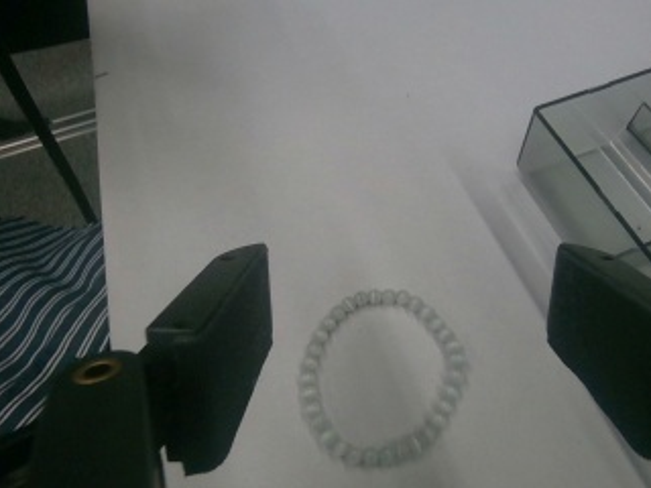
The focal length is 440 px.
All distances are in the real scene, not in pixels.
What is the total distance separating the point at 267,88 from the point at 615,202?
0.190 meters

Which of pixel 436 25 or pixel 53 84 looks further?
pixel 53 84

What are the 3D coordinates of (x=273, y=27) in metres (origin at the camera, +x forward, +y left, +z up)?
(0.280, 0.032, 0.136)

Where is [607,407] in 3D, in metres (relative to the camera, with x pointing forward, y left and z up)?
(0.078, -0.053, -0.031)

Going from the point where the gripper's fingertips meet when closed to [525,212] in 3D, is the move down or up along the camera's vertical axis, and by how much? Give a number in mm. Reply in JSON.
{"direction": "up", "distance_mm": 21}

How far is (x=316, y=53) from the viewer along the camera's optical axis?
263 mm

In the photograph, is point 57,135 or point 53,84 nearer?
point 57,135

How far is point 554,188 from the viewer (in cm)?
17.8

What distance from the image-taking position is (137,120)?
25.3 cm

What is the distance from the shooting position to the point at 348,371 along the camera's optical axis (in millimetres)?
173

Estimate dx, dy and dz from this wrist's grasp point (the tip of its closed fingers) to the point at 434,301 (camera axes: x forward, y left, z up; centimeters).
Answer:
(7.0, -2.7, -1.8)

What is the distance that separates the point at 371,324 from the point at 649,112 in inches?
6.18

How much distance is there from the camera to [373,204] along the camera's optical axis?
0.683ft

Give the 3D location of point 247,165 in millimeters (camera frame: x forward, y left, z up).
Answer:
(229, 39, 40)

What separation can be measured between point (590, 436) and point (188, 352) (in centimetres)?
15.1

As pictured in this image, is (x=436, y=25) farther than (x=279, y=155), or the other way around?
(x=436, y=25)

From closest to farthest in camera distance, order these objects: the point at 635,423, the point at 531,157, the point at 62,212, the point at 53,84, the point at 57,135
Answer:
the point at 635,423
the point at 531,157
the point at 62,212
the point at 57,135
the point at 53,84

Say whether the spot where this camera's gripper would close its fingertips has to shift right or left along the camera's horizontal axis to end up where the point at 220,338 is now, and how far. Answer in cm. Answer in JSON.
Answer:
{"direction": "left", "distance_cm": 3.6}

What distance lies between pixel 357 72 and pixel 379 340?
0.157 meters

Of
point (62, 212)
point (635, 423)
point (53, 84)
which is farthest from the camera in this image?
point (53, 84)

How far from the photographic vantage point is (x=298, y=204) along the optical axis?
21.3 cm

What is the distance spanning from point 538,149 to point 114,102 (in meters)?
0.228

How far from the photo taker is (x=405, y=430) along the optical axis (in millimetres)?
160

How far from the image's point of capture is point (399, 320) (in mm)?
180

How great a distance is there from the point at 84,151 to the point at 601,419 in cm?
132.8

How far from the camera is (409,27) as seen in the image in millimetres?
267

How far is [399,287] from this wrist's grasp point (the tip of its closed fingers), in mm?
77
